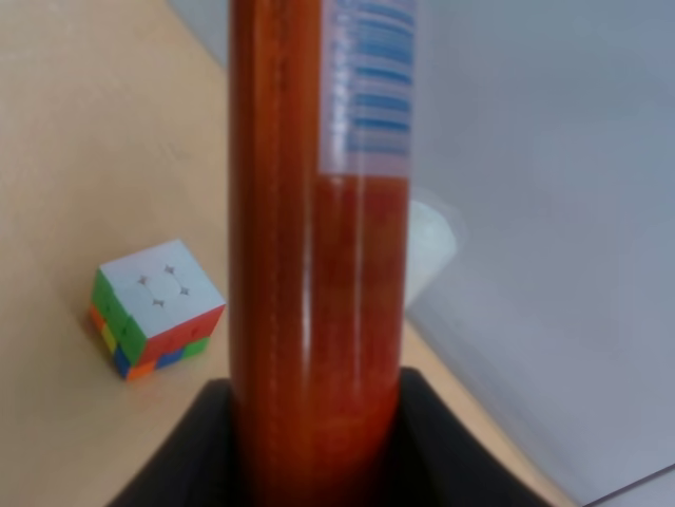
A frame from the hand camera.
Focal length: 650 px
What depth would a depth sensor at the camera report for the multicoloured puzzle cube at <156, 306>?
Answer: about 378 mm
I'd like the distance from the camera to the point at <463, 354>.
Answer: about 540 mm
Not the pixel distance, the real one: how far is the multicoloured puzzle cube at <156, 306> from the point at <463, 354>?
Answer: about 269 mm
